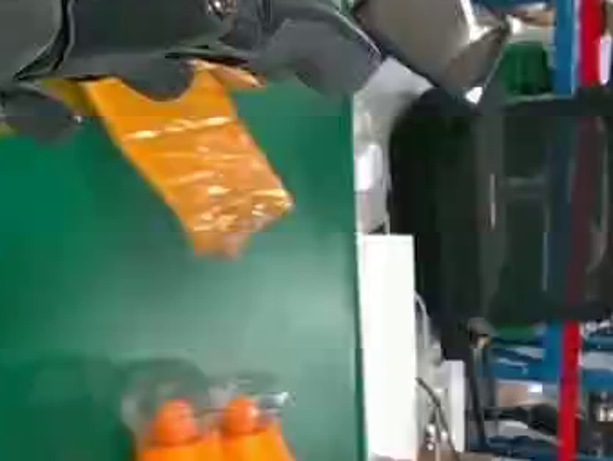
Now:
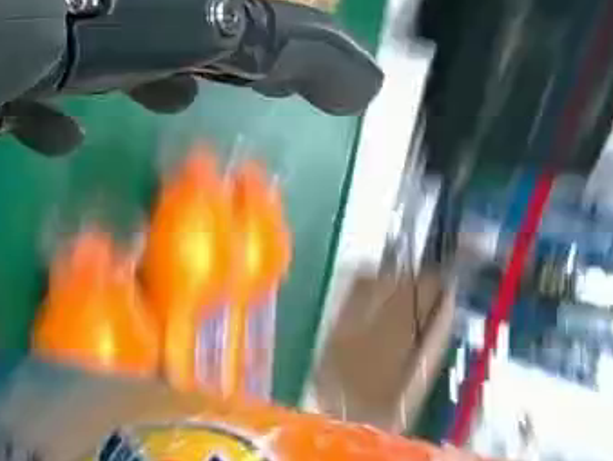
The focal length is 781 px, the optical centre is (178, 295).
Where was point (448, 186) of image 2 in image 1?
[471, 352]
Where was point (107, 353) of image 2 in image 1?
out of view
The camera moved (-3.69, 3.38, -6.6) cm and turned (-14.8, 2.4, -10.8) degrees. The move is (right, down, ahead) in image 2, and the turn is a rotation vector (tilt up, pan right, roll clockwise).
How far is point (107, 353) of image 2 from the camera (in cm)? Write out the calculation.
Same point in image 1: out of view, so can't triangulate
Depth by eye ≈ 44.0 cm
